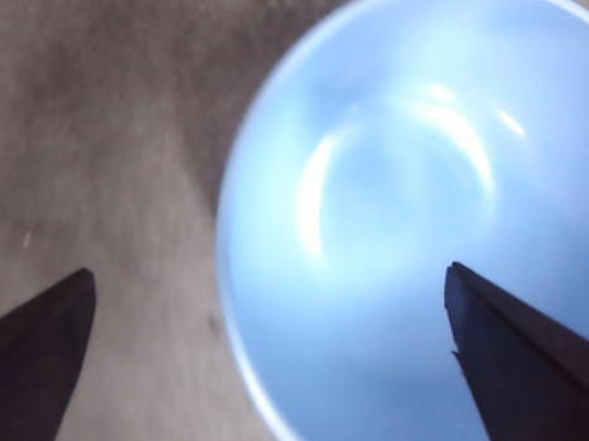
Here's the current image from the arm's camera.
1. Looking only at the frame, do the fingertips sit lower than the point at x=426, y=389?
no
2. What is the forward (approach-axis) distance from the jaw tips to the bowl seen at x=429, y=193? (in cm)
about 7 cm
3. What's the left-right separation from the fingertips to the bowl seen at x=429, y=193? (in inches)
right 2 in
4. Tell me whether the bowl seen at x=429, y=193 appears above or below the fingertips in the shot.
above
